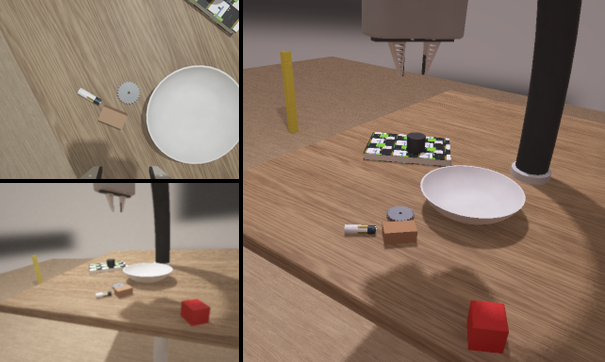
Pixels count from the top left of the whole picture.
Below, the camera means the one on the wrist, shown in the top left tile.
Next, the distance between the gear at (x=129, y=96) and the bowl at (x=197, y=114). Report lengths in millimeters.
about 149 mm
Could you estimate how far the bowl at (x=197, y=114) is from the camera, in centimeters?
about 36.5 cm
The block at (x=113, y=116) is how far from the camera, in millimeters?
about 355 mm
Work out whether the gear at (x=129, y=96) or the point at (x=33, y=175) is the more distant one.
the point at (x=33, y=175)
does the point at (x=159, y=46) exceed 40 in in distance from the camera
nope
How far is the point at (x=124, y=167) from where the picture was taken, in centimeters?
about 39.1 cm
